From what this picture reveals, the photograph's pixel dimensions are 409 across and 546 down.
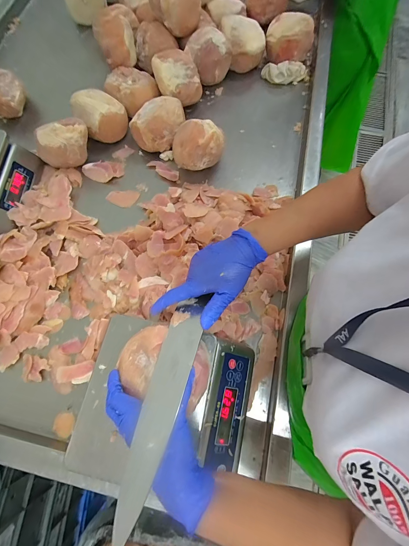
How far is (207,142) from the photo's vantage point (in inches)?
22.15

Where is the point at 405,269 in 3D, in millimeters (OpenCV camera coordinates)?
(168, -4, 216)

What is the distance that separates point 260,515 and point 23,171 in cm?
78.6

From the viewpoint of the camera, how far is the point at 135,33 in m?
0.780

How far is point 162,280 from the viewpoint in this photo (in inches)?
21.24

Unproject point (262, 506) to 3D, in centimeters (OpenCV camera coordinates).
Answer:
(6.0, 24.0, 27.8)

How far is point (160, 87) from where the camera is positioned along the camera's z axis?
68.6cm

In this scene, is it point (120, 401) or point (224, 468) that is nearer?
point (120, 401)

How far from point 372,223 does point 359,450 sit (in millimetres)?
215

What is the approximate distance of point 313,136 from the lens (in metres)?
0.615

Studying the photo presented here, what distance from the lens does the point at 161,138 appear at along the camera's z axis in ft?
2.145

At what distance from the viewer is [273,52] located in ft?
2.395

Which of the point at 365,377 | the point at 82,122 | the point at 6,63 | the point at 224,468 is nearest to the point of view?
the point at 365,377

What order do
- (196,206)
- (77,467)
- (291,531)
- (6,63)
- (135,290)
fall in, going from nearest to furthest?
(291,531), (77,467), (135,290), (196,206), (6,63)

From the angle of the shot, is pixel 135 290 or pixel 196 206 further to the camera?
pixel 196 206

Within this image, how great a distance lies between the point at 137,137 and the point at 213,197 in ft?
0.829

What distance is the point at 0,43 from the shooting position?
3.269 feet

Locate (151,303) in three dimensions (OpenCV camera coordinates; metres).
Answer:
(-0.101, 0.056, 0.496)

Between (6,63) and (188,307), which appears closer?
(188,307)

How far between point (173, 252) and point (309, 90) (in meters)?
0.643

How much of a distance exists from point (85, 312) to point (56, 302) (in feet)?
0.228

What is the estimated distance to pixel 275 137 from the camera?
0.685 m

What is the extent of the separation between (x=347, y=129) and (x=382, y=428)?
55.17 inches
